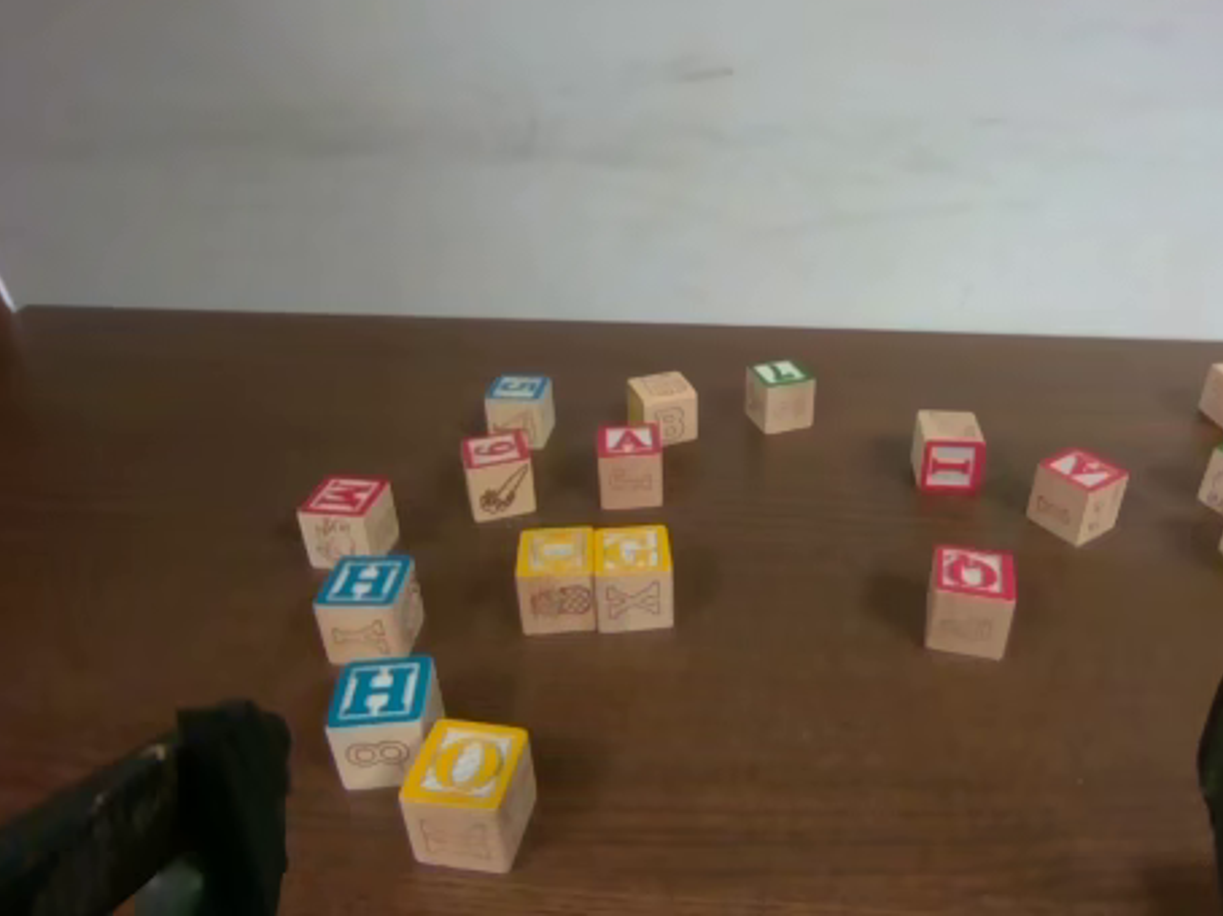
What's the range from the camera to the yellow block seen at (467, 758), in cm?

about 26.2 cm

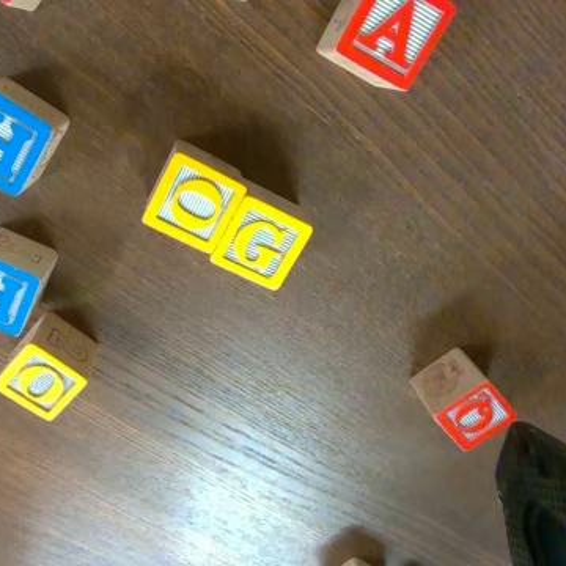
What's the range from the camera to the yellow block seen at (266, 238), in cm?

about 19.9 cm

